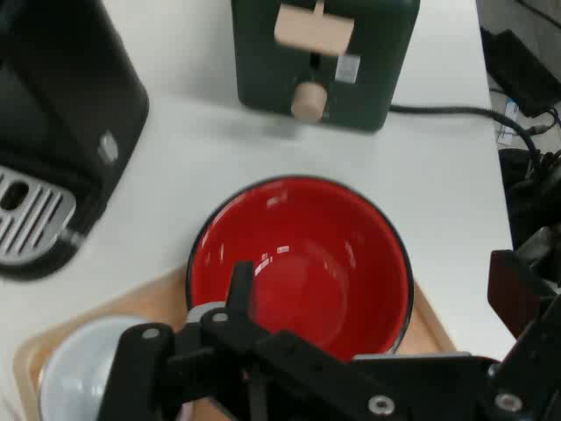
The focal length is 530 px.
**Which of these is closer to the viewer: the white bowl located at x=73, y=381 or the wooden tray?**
the white bowl

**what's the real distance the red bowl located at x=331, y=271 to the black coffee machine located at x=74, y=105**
22.0 centimeters

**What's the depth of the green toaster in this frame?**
39.5 centimeters

